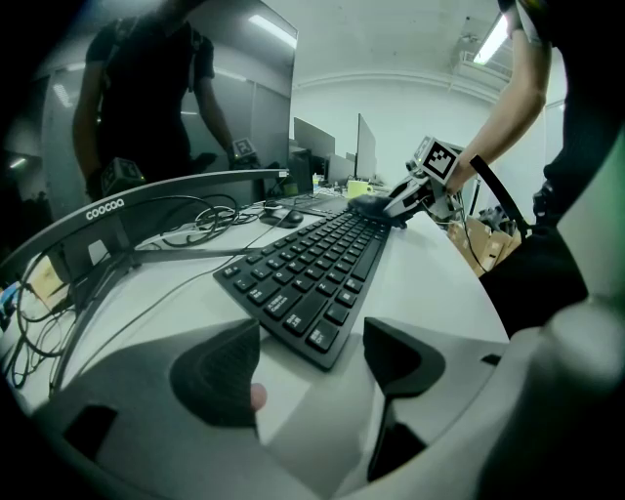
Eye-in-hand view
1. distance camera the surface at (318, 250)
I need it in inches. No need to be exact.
Roughly 7 in from the viewpoint.
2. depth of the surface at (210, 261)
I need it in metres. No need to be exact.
That's 0.18 m.
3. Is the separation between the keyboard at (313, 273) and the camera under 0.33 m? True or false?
True.
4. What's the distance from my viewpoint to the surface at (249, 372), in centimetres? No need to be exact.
Somewhere near 6 cm.
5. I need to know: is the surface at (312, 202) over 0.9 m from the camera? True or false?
False.
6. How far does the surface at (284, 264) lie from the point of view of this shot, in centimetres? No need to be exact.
It's 15 cm away.
